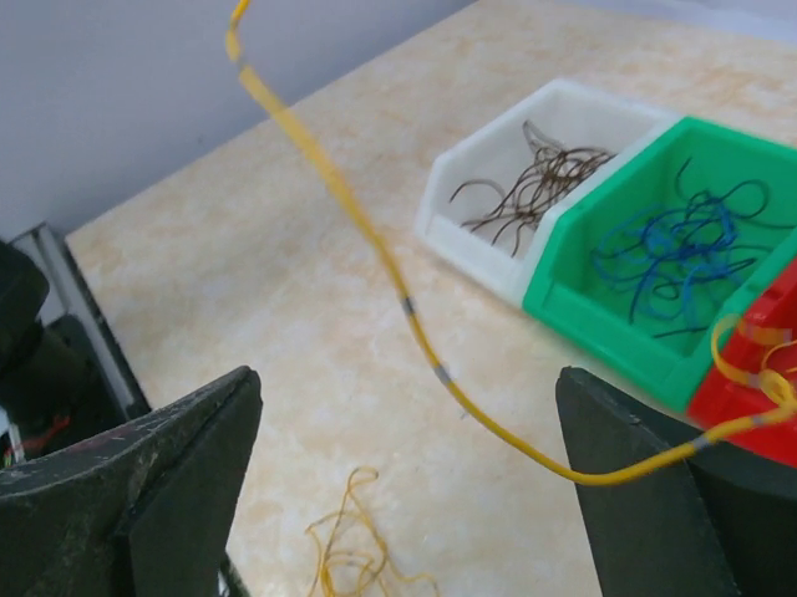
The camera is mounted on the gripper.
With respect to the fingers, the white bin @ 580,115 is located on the right.
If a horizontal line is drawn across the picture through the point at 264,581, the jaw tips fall above it.
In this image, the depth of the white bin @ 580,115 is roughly 18 in.
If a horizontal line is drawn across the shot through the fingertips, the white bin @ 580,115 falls above it.
